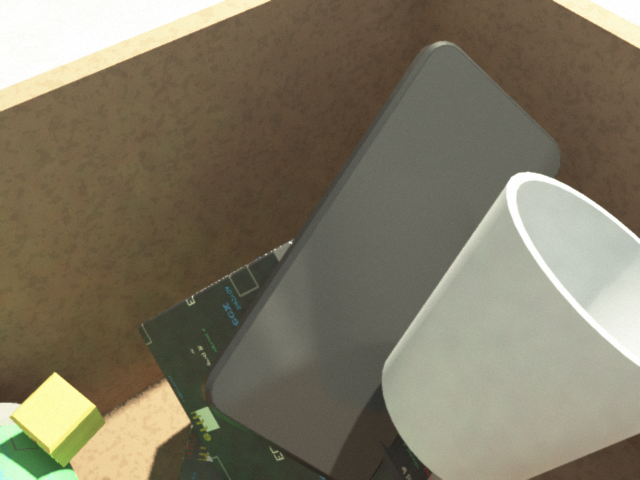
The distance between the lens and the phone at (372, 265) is 24cm.
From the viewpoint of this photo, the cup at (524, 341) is 17cm away.
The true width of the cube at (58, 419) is 3cm.
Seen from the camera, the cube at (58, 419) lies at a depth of 28cm.
